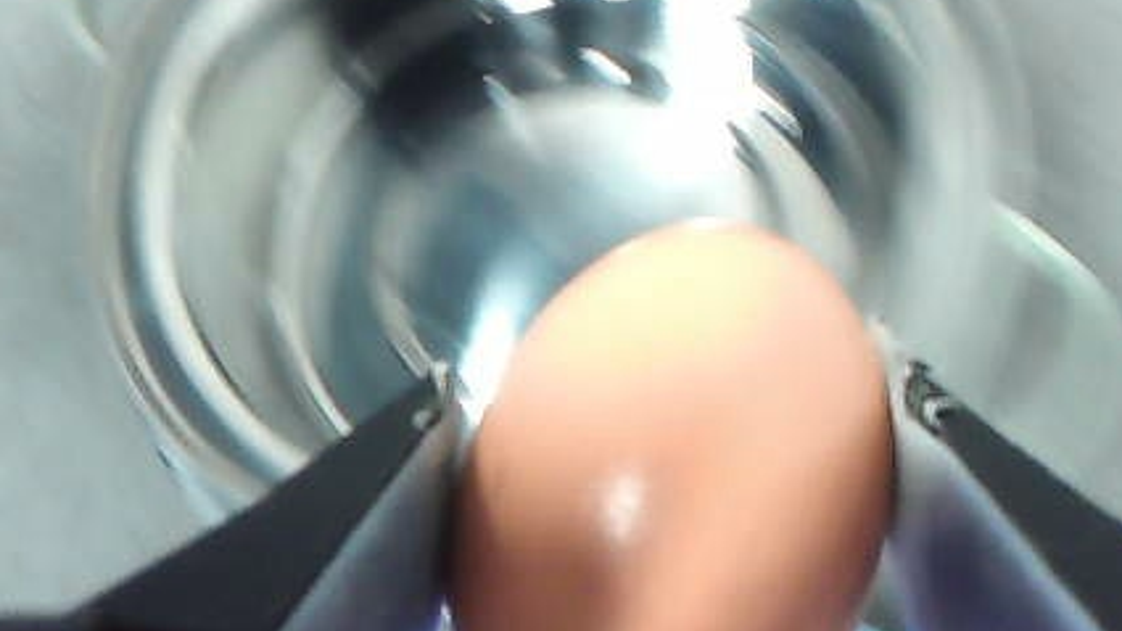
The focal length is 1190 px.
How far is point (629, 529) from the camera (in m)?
0.103
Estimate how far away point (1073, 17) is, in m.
0.466
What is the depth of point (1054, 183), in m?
0.440
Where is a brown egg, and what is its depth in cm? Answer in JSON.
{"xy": [671, 513], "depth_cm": 10.3}
